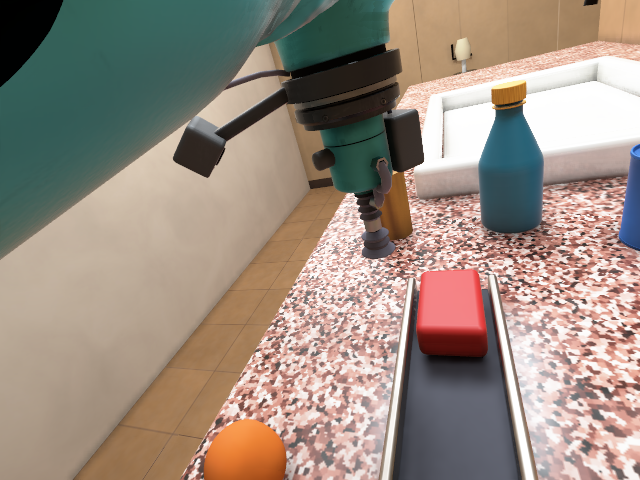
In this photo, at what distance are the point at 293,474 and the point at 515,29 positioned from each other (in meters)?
3.050

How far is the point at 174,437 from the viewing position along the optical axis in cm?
132.1

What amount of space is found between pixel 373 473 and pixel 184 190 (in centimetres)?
190.4

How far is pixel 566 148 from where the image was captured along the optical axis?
46.2 cm

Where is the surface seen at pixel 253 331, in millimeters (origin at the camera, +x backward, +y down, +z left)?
(-1758, 461, 335)

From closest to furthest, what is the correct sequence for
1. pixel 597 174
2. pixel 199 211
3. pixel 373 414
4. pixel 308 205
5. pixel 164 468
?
pixel 373 414 < pixel 597 174 < pixel 164 468 < pixel 199 211 < pixel 308 205

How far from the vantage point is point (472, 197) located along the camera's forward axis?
20.39 inches

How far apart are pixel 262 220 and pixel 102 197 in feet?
4.134

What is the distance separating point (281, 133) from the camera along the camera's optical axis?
3.033 meters

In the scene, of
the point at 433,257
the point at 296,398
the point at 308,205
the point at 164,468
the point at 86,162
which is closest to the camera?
the point at 86,162

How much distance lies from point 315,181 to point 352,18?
10.941 feet

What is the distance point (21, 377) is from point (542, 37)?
132.45 inches

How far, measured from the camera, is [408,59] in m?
2.702

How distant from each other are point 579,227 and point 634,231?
0.194 feet

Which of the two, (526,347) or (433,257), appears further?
(433,257)

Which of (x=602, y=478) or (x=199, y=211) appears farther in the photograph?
(x=199, y=211)

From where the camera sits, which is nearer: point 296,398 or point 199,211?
point 296,398

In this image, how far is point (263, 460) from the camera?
8.07 inches

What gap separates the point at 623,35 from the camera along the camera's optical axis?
4.303 feet

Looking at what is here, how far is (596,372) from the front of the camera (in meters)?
0.239

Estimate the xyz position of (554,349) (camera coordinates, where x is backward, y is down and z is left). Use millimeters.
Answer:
(-262, 82, -176)

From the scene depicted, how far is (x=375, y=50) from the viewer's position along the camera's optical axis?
181 mm

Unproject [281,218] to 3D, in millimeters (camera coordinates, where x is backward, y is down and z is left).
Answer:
(-2911, -179, 321)
